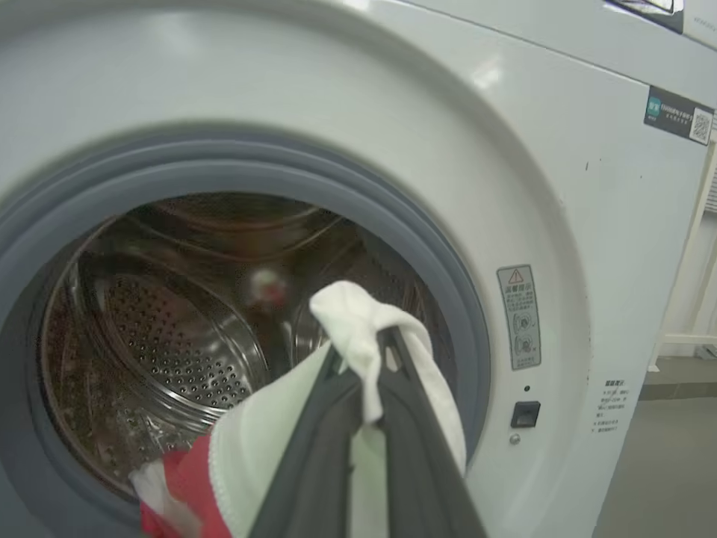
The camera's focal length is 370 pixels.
Measure the straight-line distance from the surface at column 36, row 465 to the surface at column 503, row 479.
A. 487 mm B. 132 mm C. 316 mm D. 204 mm
Answer: C.
Could you estimate how far the surface at column 476, row 314 is from the camera?
A. 87 mm B. 213 mm C. 136 mm
Answer: B.
Kindly provide the distance between the surface at column 703, row 93 and the surface at column 709, row 246.
A. 1524 mm B. 2335 mm
Answer: A.
Give me the range from the camera to the surface at column 703, row 93.
A. 49 mm B. 78 mm C. 122 mm D. 192 mm
Answer: D.
From the camera, how far is the surface at column 709, row 246?
A. 2608 mm B. 1243 mm C. 5471 mm D. 593 mm
Answer: B.
For this image, is the surface at column 541, row 352 less than 100 mm away from the camera?
A. Yes B. No
Answer: B.
